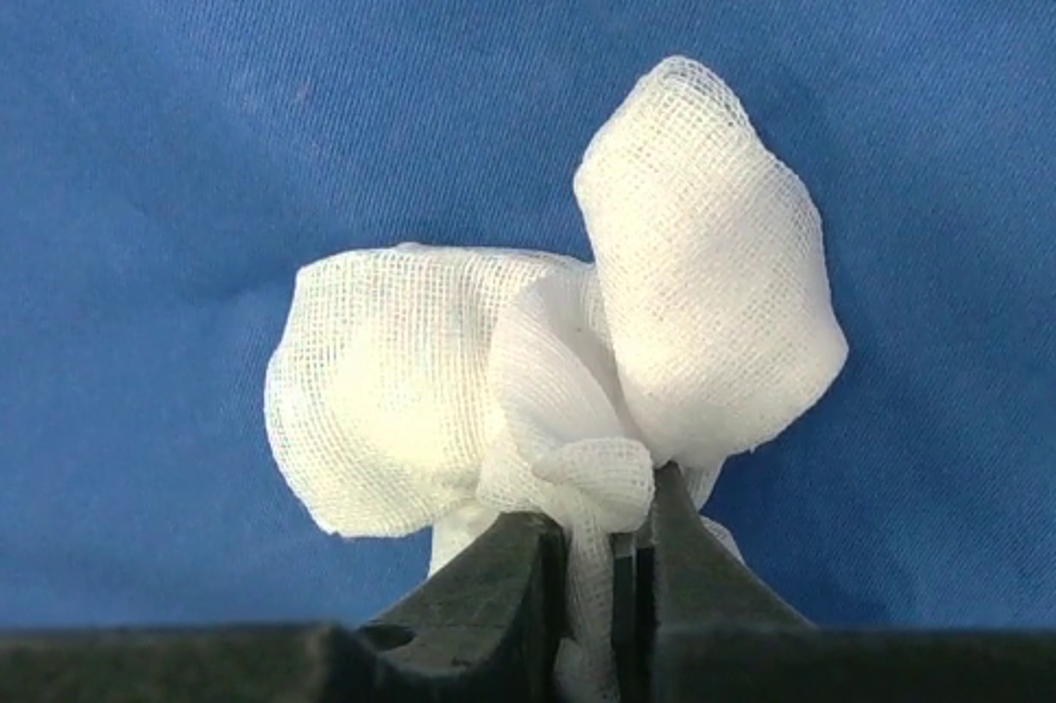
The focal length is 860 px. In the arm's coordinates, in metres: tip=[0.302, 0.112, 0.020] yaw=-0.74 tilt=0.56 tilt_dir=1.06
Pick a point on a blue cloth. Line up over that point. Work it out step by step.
Blue cloth: at (1041, 62)
Where the gripper would land: (606, 467)
Error right in the picture ≈ 0.062 m
Error up in the picture ≈ 0.067 m
Picture right, in the arm's axes = (cos(yaw), sin(yaw)) = (cos(-0.74), sin(-0.74)) = (0.738, -0.674)
Picture up, in the arm's axes = (-sin(yaw), cos(yaw)) = (0.674, 0.738)
Move = error right · picture right + error up · picture up = 0.062 · (0.738, -0.674) + 0.067 · (0.674, 0.738) = (0.091, 0.008) m
New position = tip + move = (0.302, 0.112) + (0.091, 0.008) = (0.393, 0.120) m
Length of the move = √(0.091² + 0.008²) = 0.091 m
Already lined up (within 0.02 m)? 0.091 ≥ 0.02, so no
